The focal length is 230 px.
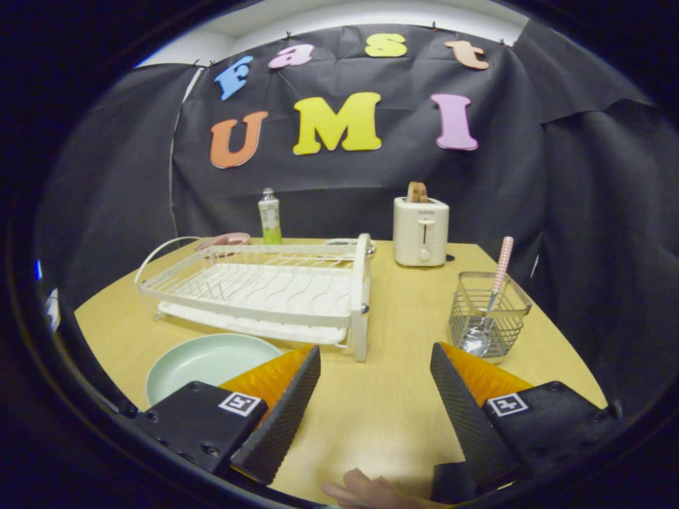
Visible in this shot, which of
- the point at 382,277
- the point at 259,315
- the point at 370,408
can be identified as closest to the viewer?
the point at 370,408

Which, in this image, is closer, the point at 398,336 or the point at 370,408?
the point at 370,408

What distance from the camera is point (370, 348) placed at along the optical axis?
0.926 ft

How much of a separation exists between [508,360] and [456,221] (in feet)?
2.245

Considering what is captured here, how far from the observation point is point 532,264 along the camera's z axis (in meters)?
0.715

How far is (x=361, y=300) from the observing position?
23.2cm

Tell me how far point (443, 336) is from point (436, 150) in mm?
743

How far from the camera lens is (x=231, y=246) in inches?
19.67

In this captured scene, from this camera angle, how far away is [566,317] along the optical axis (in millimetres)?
435

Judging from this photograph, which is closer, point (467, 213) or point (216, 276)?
point (216, 276)

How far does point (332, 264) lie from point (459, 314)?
35.0 cm

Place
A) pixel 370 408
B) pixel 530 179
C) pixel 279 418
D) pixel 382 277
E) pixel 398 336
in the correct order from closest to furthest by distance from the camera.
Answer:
pixel 279 418
pixel 370 408
pixel 398 336
pixel 382 277
pixel 530 179

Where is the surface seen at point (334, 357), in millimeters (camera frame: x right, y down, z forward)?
(-11, 152, 268)

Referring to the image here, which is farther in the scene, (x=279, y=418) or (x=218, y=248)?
(x=218, y=248)

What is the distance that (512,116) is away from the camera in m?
0.545

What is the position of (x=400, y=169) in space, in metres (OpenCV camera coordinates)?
(0.212, -0.361, 0.760)

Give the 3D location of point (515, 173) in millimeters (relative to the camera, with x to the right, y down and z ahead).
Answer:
(667, -380, 635)

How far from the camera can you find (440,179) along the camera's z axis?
2.419ft

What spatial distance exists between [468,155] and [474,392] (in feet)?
2.916

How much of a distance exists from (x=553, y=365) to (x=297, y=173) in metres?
0.985

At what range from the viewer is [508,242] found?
0.775 feet

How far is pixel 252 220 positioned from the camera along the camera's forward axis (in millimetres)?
948

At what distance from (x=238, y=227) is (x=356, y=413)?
98.8 cm
